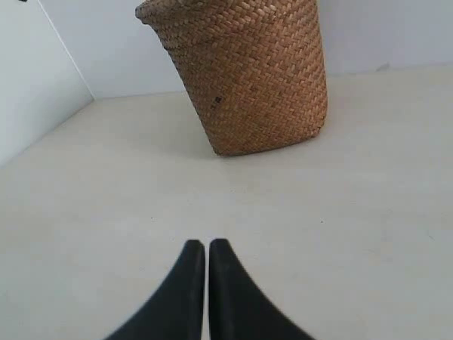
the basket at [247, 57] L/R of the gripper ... right
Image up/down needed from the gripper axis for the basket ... up
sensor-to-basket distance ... 46 cm
